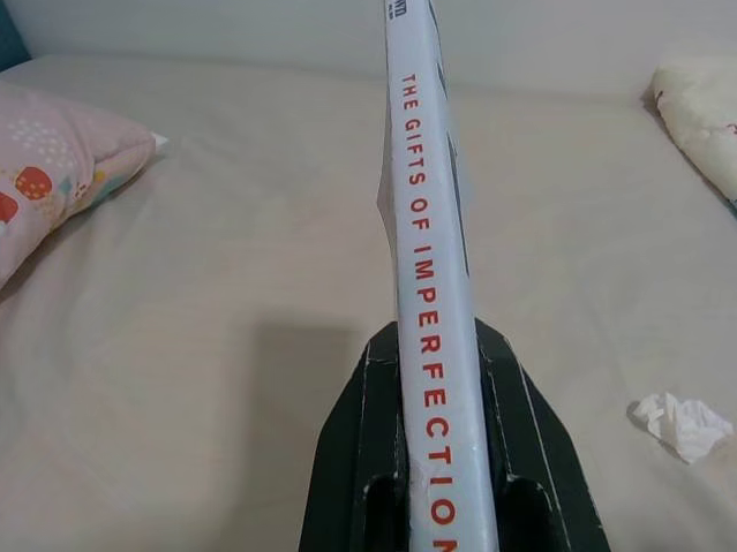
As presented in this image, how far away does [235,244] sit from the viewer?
52.0 cm

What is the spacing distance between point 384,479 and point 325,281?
1.388 feet

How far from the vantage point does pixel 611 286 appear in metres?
0.50

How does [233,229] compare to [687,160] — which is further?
[687,160]

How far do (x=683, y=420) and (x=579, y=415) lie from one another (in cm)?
7.8

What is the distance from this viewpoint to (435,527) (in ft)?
0.20

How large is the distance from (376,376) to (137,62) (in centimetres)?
99.2

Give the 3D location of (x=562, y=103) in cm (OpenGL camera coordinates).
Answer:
(36.4, 32.5, -87.1)

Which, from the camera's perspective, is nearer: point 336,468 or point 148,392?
point 336,468

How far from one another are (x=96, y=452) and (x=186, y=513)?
8.6cm

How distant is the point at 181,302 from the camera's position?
0.45m

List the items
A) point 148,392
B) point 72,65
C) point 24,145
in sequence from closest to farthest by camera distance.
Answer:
1. point 148,392
2. point 24,145
3. point 72,65

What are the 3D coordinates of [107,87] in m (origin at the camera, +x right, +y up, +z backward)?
(-0.447, 0.325, -0.803)

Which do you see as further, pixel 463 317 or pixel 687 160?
pixel 687 160

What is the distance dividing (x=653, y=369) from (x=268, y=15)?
80.9 centimetres

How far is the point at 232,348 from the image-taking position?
416 mm

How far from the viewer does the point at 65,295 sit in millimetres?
448

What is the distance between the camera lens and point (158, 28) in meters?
0.85

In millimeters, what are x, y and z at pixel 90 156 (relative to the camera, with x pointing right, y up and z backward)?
(-305, 132, -515)

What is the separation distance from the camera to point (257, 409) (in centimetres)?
37.3

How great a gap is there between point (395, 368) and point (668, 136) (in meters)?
0.92

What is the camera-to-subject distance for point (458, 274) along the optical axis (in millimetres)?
80

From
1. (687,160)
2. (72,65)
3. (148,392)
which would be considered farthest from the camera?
(72,65)
